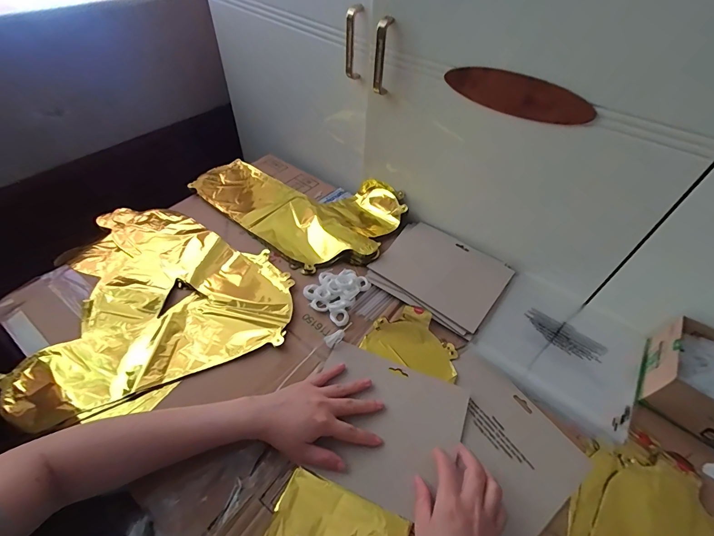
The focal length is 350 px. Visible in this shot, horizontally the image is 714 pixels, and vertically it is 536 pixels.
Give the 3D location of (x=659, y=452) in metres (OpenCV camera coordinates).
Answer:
(0.373, 0.227, 0.431)

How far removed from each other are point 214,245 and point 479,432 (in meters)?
0.503

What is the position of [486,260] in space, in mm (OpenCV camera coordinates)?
(234, -14, 632)

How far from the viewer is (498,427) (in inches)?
17.52

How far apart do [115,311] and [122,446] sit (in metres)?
0.245

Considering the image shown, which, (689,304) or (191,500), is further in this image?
(689,304)

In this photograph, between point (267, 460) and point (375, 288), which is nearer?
point (267, 460)

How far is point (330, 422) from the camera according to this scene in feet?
1.345

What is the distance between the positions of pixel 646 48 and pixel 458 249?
40.7 cm

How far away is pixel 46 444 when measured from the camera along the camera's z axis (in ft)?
1.094

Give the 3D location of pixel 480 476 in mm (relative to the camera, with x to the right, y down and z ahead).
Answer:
(127, 215, 360)

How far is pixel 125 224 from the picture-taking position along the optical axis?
64.8 cm

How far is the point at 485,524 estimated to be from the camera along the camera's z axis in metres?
0.337

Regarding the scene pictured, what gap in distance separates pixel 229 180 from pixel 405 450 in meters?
0.630

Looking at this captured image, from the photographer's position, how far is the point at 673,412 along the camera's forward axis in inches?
17.79

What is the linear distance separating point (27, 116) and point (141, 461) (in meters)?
0.905

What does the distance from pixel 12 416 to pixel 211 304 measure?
270 mm

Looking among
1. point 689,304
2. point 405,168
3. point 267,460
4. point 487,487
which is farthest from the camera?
point 405,168

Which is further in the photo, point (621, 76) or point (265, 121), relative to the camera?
point (265, 121)

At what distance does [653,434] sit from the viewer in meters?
0.451

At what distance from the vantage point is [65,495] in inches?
12.70

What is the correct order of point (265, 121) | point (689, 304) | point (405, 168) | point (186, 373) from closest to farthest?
1. point (186, 373)
2. point (689, 304)
3. point (405, 168)
4. point (265, 121)

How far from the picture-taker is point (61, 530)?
1.623 ft
